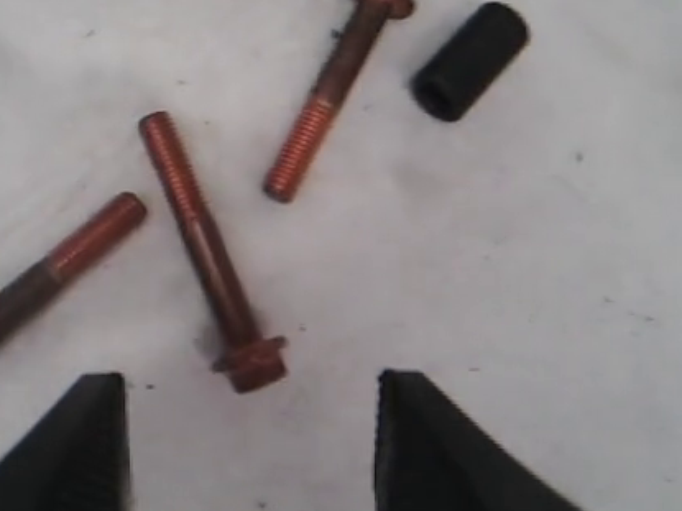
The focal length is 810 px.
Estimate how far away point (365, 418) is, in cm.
22.4
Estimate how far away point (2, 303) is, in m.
0.192
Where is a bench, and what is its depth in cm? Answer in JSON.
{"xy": [571, 263], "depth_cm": 24.7}
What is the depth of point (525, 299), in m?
0.241
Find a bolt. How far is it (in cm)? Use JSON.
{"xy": [206, 247], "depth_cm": 20.7}
